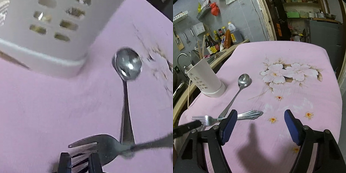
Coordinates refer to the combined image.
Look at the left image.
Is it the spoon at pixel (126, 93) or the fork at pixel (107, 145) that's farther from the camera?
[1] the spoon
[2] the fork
1
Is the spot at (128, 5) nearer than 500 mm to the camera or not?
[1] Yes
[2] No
1
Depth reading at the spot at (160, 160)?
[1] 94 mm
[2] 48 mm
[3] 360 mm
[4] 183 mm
4
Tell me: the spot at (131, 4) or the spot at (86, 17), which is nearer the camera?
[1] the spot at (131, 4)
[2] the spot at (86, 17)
2
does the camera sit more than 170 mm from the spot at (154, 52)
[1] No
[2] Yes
2
